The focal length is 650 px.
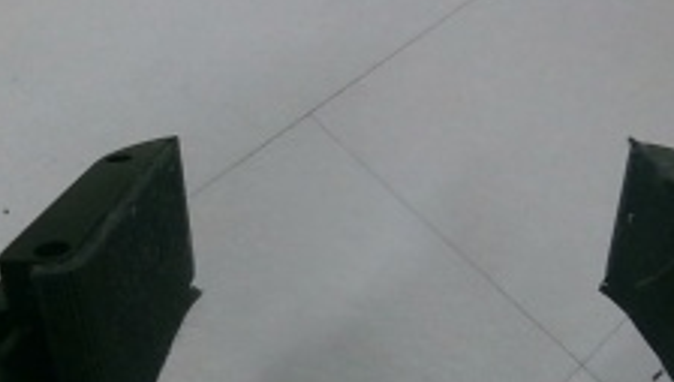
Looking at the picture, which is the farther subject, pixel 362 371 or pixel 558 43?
pixel 558 43

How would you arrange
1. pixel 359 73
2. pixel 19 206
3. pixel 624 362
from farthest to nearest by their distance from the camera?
pixel 359 73 > pixel 19 206 > pixel 624 362

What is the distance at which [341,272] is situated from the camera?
0.152 m

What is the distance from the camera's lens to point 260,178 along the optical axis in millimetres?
167

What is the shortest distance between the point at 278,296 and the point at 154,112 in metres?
0.065

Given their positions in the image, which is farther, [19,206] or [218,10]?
[218,10]

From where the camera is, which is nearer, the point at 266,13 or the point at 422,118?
the point at 422,118

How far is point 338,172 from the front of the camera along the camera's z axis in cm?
16.7

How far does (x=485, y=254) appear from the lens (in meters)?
0.154

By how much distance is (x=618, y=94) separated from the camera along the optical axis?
0.179 m

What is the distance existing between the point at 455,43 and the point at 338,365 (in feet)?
0.330

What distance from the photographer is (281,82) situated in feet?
0.603

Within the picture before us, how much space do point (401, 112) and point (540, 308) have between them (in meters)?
0.064

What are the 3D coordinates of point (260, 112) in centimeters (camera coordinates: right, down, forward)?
(-2.0, -2.1, 17.8)

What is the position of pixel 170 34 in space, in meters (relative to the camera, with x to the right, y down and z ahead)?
(-0.048, -0.045, 0.195)

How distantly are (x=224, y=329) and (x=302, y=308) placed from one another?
0.018m

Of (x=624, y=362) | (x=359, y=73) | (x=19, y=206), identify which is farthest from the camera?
(x=359, y=73)

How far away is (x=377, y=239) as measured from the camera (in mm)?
157

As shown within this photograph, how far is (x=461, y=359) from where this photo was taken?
5.51 inches

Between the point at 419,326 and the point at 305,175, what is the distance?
4.9 cm

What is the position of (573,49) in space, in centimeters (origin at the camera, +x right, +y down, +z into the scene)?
(6.8, -4.0, 18.8)

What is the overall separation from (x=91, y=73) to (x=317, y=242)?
8.4 cm

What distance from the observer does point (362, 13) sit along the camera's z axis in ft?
0.649
